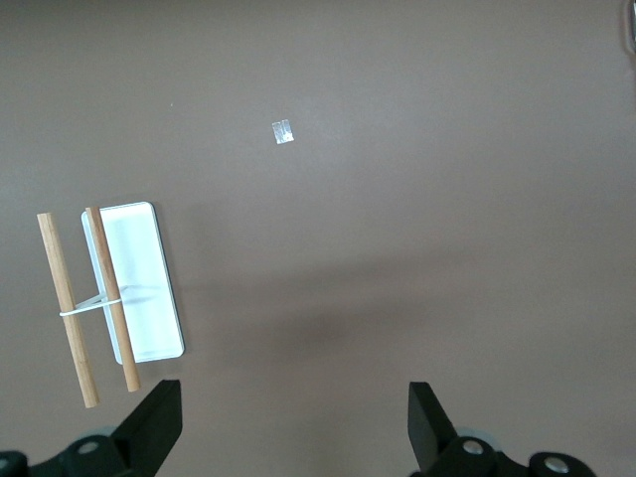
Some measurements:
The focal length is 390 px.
<question>right of the claw: the small white tag @ (283, 134)? Write 1 for yes and 0 for no.</question>
<answer>0</answer>
<question>How much farther forward along the gripper's pointing direction is the small white tag @ (283, 134) than the fingertips?</question>
<answer>0.400 m</answer>
<question>Self-check: in my camera frame, up or down to aim at the small white tag @ (283, 134)?</question>
<answer>Up</answer>
